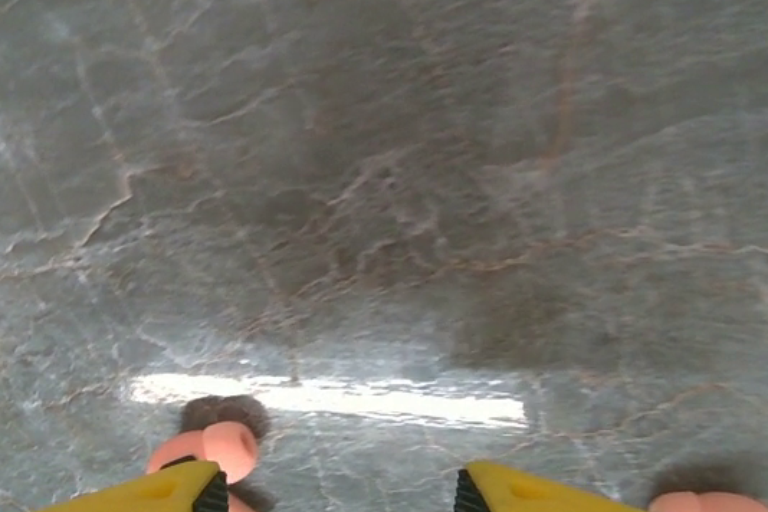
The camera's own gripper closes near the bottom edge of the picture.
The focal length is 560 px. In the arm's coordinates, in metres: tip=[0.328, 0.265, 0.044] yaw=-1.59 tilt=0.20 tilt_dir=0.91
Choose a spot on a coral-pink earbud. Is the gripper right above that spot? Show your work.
Coral-pink earbud: at (226, 445)
Spot straight below the gripper: (361, 402)
Offset right in the picture: about -0.026 m
Offset up in the picture: about -0.006 m
Picture right, in the arm's axes = (cos(yaw), sin(yaw)) = (cos(-1.59), sin(-1.59)) = (-0.019, -1.000)
Picture up, in the arm's axes = (-sin(yaw), cos(yaw)) = (1.000, -0.019)
Move = offset right * picture right + offset up * picture up = -0.026 * (-0.019, -1.000) + (-0.006) * (1.000, -0.019) = (-0.006, 0.026) m
Goal = tip + move = (0.328, 0.265) + (-0.006, 0.026) = (0.322, 0.291) m
Distance to move = sqrt((-0.006)^2 + 0.026^2) = 0.027 m
Lined up (within 0.02 m)? 0.027 >= 0.02, so no
